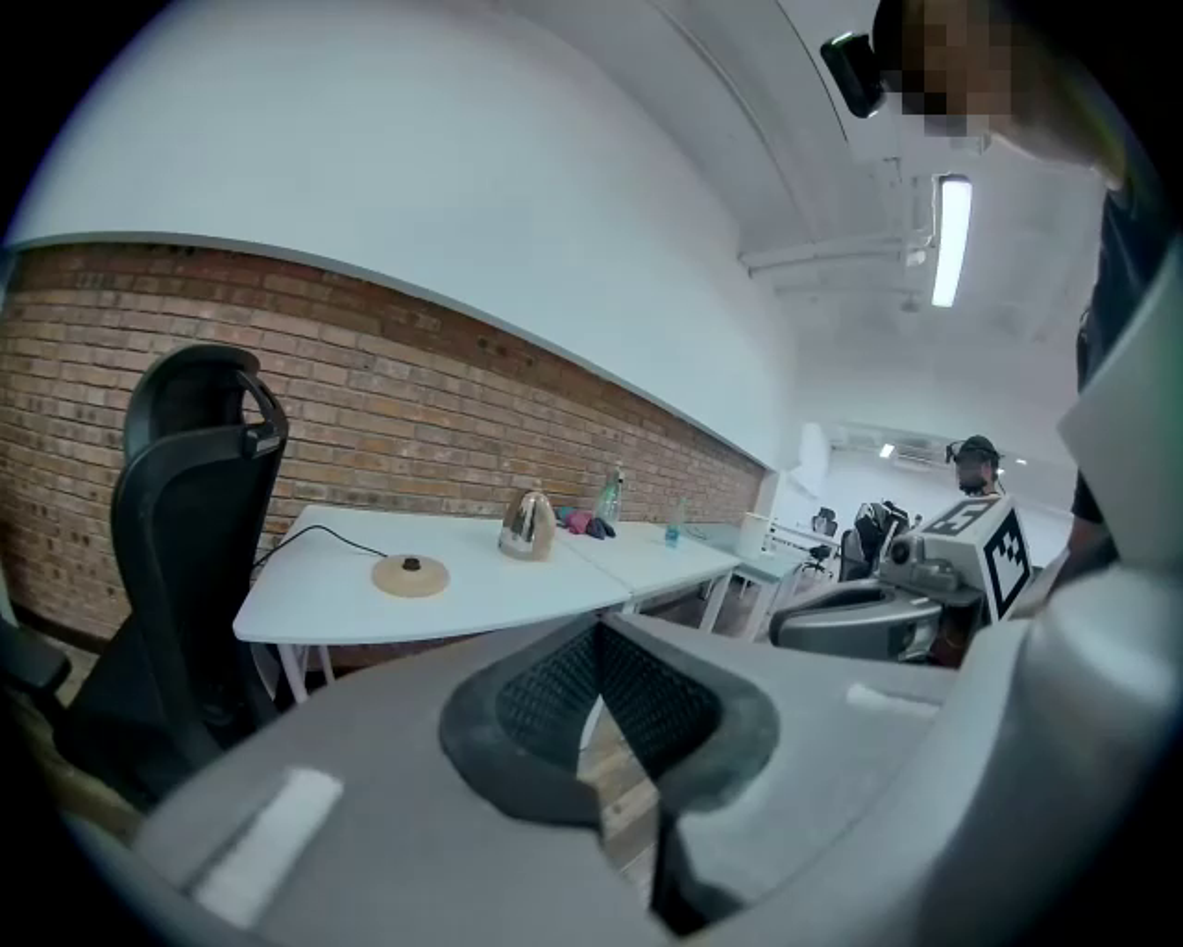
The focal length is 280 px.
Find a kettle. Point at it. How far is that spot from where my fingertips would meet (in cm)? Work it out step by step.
Where the fingertips would meet: at (617, 601), depth ≈ 11.0 cm
Kettle: at (527, 528), depth ≈ 76.0 cm
Forward = object depth − fingertip depth = 76.0 − 11.0 = 65.0 cm
Right of the fingertips ≈ -20.5 cm
Down from the fingertips ≈ 10.1 cm
Straight-line distance = √(forward² + right² + down²) = √(65.0² + (-20.5)² + 10.1²) = 68.9 cm
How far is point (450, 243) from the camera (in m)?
0.64
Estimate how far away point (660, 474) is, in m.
1.74
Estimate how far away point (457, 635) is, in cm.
41.6
